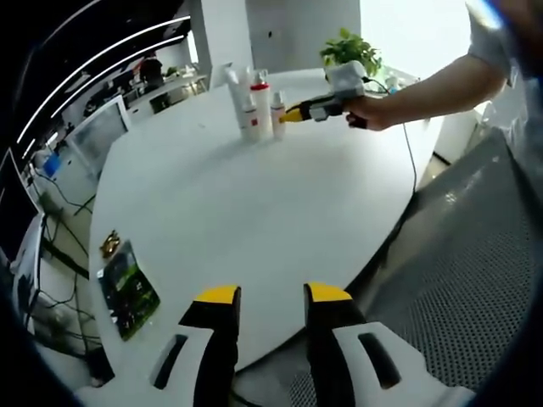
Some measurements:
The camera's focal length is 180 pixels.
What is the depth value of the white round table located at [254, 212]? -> As far as I can tell, the white round table located at [254, 212] is 27.1 centimetres from the camera.
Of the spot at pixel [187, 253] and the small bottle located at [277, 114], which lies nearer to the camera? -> Between the spot at pixel [187, 253] and the small bottle located at [277, 114], the lens is nearest to the spot at pixel [187, 253].
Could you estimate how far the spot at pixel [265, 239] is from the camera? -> The depth of the spot at pixel [265, 239] is 24.0 centimetres.
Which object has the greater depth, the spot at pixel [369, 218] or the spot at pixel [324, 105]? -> Between the spot at pixel [369, 218] and the spot at pixel [324, 105], the object deeper in the scene is the spot at pixel [324, 105].
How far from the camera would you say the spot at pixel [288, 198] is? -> From the lens, the spot at pixel [288, 198] is about 28.3 centimetres away.
